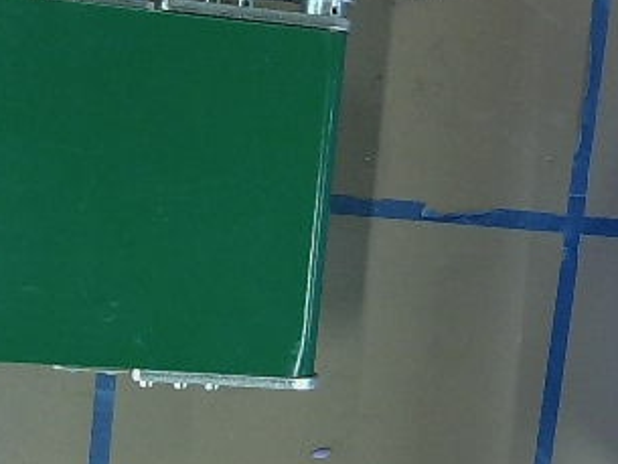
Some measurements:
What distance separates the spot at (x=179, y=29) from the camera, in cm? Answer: 38.1cm
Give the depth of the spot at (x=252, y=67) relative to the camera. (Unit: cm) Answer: 38.9cm
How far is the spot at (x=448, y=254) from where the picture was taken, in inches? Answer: 19.2in
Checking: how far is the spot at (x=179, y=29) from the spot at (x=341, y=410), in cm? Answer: 21.5cm
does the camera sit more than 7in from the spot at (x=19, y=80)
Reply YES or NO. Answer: YES
